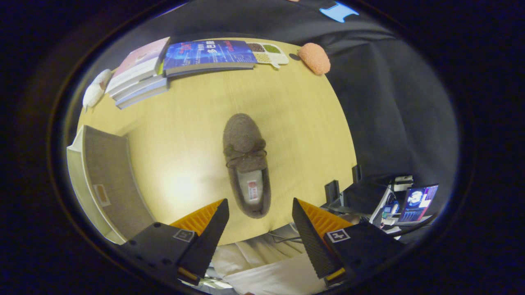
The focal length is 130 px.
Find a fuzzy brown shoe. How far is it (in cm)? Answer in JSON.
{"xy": [243, 141], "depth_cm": 23.7}
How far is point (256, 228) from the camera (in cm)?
28.5
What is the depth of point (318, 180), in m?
0.382
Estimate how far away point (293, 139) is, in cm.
36.7
